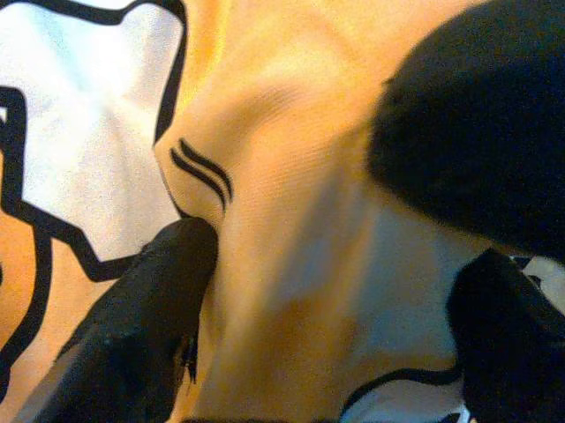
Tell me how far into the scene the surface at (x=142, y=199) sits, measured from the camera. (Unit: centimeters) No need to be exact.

11 centimeters

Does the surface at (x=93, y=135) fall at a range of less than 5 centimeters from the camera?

no

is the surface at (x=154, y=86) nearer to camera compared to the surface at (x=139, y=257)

no

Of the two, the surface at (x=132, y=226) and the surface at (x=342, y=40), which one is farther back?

the surface at (x=132, y=226)

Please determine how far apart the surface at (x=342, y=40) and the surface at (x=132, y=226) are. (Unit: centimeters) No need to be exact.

8 centimeters

